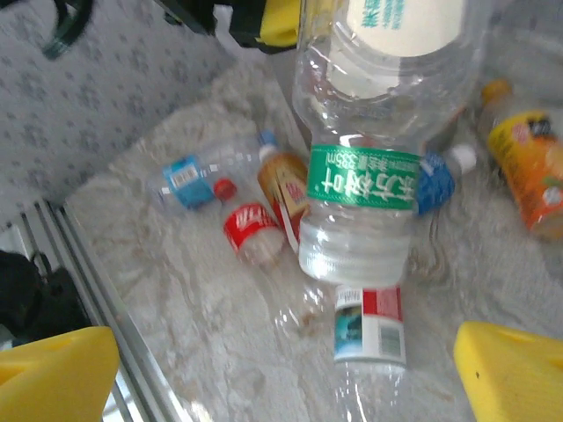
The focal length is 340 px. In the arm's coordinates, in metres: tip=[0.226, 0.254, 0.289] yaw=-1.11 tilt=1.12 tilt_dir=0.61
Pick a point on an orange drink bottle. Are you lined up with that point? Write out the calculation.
Orange drink bottle: pixel (528, 168)
Going straight down, the gripper lands: below the picture
Gap right in the picture ~ 0.191 m
Gap up in the picture ~ 0.210 m
Picture right, in the arm's axes = (cos(yaw), sin(yaw)) = (cos(-1.11), sin(-1.11)) = (0.445, -0.896)
Picture up, in the arm's axes = (-sin(yaw), cos(yaw)) = (0.896, 0.445)
Move = gap right * picture right + gap up * picture up = 0.191 * (0.445, -0.896) + 0.210 * (0.896, 0.445) = (0.273, -0.078) m
New position = tip + move = (0.226, 0.254) + (0.273, -0.078) = (0.499, 0.176) m
Length of the move = sqrt(0.273**2 + (-0.078)**2) = 0.284 m
Lined up (within 0.02 m)? 0.284 >= 0.02, so no
